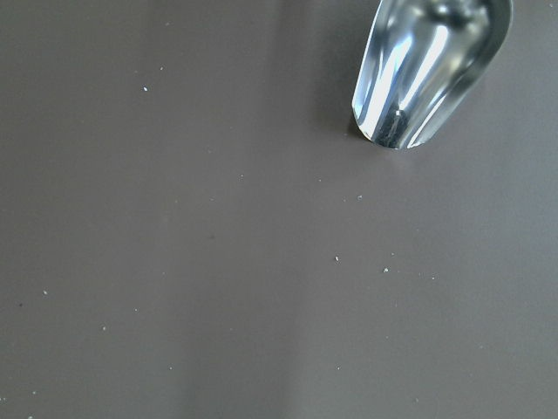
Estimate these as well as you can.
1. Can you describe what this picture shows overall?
The picture shows a mostly bare, dull grey-brown surface with small pale crumbs or specks scattered across it. A curved, shiny metal piece that looks like a scoop comes in from the top edge, to the right of the middle.
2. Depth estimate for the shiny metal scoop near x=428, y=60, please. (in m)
0.316m
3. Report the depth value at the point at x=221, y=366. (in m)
0.331m
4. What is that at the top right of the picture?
It looks like a shiny metal scoop, partly cut off by the top edge.
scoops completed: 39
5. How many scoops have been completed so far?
39 scoops
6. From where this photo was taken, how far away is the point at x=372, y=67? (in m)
0.318m
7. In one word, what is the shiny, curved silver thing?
Scoop
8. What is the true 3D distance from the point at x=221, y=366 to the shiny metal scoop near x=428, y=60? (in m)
0.296m
